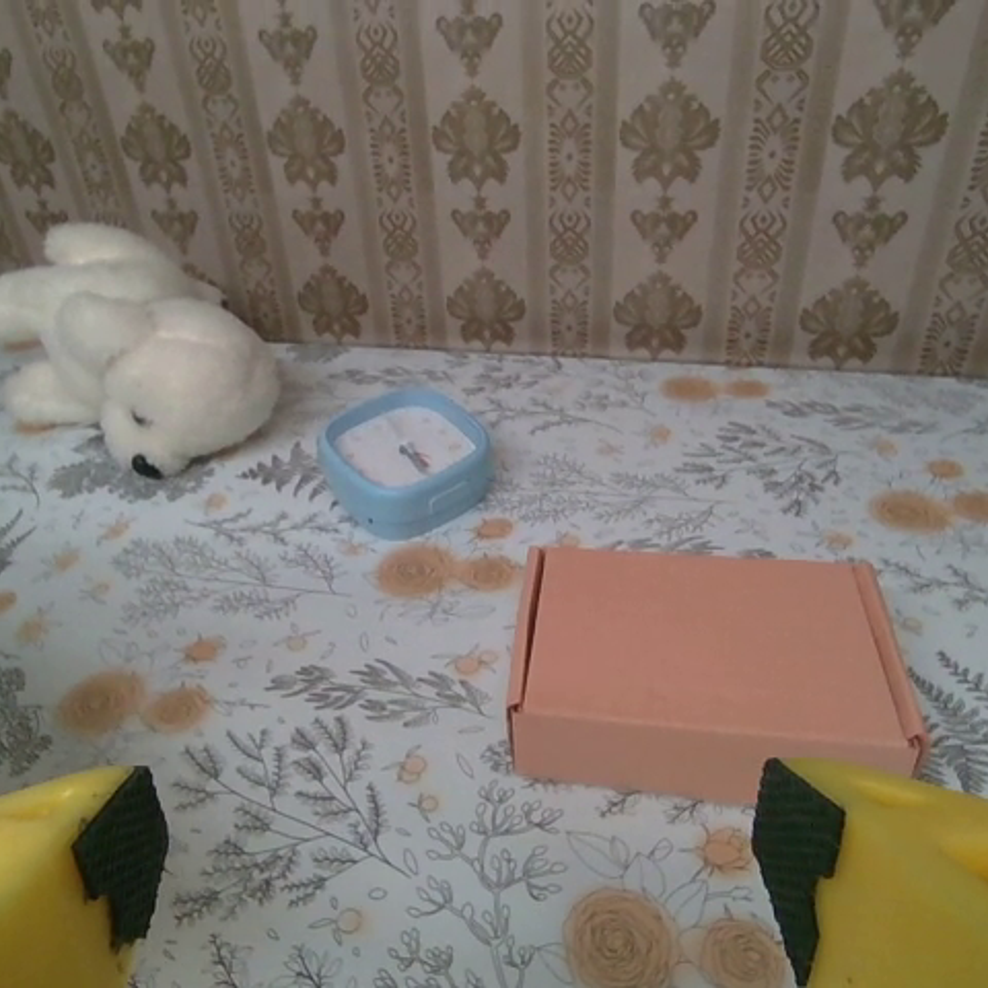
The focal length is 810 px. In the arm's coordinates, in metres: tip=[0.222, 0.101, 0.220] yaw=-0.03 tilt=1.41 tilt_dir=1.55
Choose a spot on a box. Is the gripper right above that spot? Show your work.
Box: at (665, 674)
Going straight down, the gripper lands: below the picture
Gap right in the picture ~ 0.071 m
Gap up in the picture ~ 0.166 m
Picture right, in the arm's axes = (cos(yaw), sin(yaw)) = (cos(-0.03), sin(-0.03)) = (1.000, -0.030)
Picture up, in the arm's axes = (-sin(yaw), cos(yaw)) = (0.030, 1.000)
Move = gap right * picture right + gap up * picture up = 0.071 * (1.000, -0.030) + 0.166 * (0.030, 1.000) = (0.076, 0.164) m
Goal = tip + move = (0.222, 0.101) + (0.076, 0.164) = (0.298, 0.265) m
Length of the move = sqrt(0.076**2 + 0.164**2) = 0.181 m
Lined up (within 0.02 m)? 0.181 >= 0.02, so no
